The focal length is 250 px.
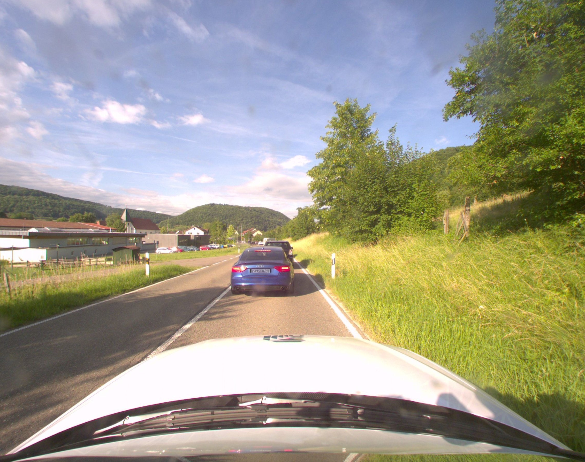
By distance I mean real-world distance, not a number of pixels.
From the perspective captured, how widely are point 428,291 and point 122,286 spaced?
28.9 feet

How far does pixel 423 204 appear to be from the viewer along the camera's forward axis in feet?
51.3

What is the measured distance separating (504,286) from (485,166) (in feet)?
10.8

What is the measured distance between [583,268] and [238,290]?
7.07 m

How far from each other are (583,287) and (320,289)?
5400 mm

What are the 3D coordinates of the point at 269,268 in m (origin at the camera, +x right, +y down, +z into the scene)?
(-0.65, 1.01, 6.70)

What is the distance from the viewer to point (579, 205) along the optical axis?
7.10 meters

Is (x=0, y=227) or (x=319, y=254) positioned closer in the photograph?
(x=319, y=254)

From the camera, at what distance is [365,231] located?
66.6 ft

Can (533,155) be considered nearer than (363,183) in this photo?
Yes

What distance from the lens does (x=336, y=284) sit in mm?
8027

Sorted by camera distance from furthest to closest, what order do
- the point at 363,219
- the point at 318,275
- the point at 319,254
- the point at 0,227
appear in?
the point at 0,227 > the point at 319,254 > the point at 363,219 > the point at 318,275

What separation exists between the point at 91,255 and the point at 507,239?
64.7 m

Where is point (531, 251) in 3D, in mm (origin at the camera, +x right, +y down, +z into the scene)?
(5384, 462, 5944)

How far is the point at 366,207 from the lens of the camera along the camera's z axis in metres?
18.3

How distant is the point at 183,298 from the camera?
21.6ft

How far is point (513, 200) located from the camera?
14892mm

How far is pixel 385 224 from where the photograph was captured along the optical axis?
17392 mm

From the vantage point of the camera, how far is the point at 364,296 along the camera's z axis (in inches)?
240

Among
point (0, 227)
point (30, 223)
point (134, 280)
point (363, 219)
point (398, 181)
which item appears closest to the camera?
point (134, 280)

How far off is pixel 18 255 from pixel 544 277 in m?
61.6

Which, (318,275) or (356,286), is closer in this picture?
(356,286)

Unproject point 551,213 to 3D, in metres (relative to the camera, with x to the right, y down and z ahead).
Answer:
(6.77, -0.44, 6.97)
